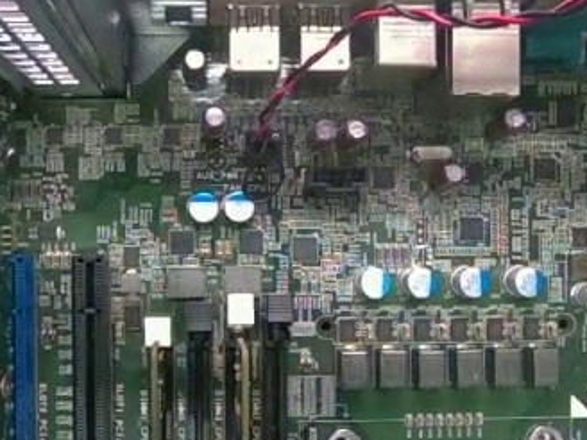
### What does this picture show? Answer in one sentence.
It shows a close view of a green computer motherboard with slots, capacitors, chips and metal-cased ports.

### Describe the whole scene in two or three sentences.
A green circuit board fills the view, crowded with small chips, round capacitors and other components. Metal-cased ports line the top edge, with a twisted red and black wire running across them and down to the board. Long blue and black slots stand at the lower left, and a row of grey square blocks sits at the lower right.

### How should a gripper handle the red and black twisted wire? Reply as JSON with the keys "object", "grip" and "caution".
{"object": "red and black twisted wire", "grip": "pinch gently without crushing the insulation", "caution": "do not yank it, since that could strain the connection or knock nearby components"}

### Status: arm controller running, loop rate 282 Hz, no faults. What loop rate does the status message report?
282 Hz

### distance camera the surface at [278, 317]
About 6.9 in

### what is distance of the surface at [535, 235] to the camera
About 8.0 in

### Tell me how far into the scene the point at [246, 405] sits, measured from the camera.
About 7.4 in

